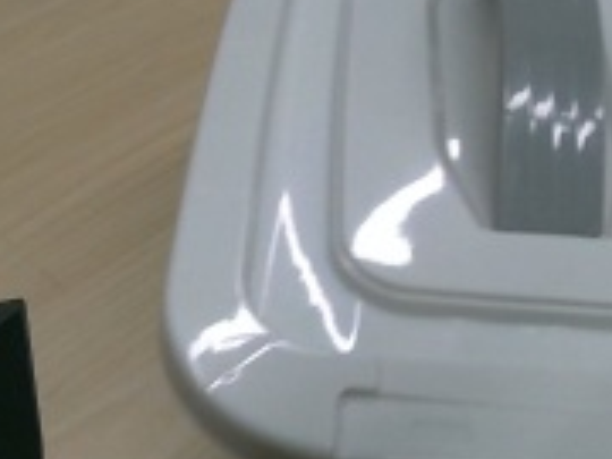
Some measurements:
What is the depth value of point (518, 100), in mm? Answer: Approximately 181 mm.
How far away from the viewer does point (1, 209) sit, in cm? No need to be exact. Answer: Approximately 35 cm.
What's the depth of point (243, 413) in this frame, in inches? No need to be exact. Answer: 5 in, roughly.
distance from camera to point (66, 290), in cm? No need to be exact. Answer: 32 cm.
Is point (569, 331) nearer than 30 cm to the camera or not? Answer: Yep
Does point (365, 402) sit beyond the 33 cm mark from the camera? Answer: Nope
